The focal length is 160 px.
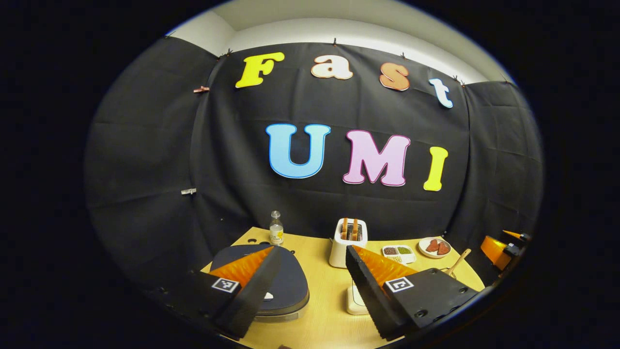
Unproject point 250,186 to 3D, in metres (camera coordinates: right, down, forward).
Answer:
(-0.321, 0.059, 0.776)

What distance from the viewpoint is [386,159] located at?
2.316 feet

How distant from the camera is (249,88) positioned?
2.418ft

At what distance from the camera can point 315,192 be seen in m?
0.769

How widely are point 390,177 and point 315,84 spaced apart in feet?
2.236

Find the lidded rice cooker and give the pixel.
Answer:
(285, 286)

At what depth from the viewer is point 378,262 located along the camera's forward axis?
3.68 inches

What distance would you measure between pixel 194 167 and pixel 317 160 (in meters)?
0.732

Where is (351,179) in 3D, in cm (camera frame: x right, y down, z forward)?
(19.8, 1.4, 74.4)

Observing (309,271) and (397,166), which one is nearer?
(309,271)

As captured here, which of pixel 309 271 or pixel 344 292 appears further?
pixel 309 271

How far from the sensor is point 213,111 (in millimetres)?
730

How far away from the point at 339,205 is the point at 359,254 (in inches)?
26.04

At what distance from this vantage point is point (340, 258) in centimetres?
49.0

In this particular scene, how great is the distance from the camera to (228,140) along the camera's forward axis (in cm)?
74.8

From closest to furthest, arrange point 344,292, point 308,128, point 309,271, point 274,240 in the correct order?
1. point 344,292
2. point 309,271
3. point 274,240
4. point 308,128

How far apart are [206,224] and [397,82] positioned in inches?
58.60

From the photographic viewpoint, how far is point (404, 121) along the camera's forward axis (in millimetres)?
649
